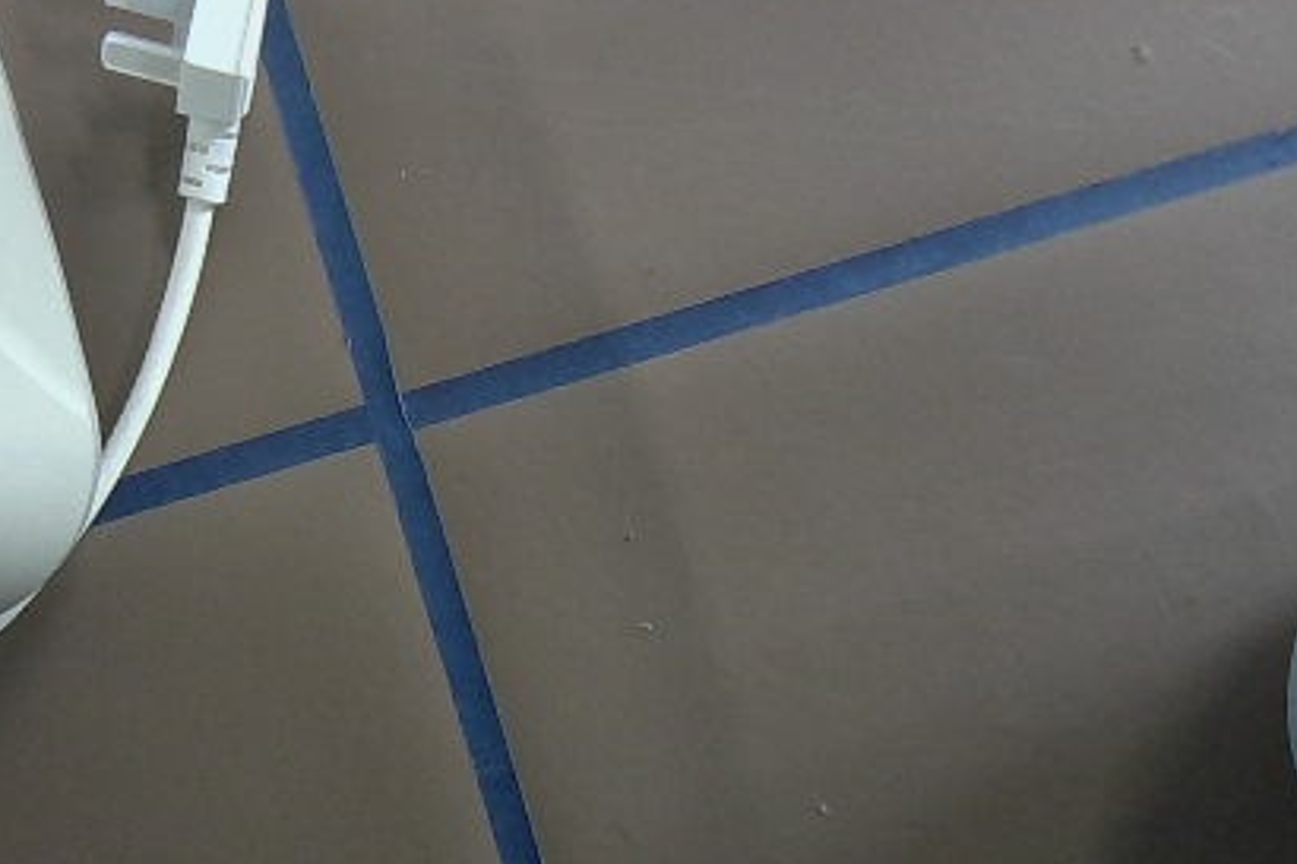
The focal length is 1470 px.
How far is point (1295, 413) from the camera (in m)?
0.37
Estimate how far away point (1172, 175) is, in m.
0.37
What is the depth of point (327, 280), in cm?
37.3
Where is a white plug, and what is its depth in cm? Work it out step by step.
Pixel: (207, 58)
Endpoints: (108, 67), (252, 89)
Size in pixels = √((252 − 108)² + (89 − 67)²) = 146 px
Real size ≈ 3.5 cm
Distance = focal length × real size ÷ size in pixels = 1470 × 3.5 ÷ 146 = 35.2 cm
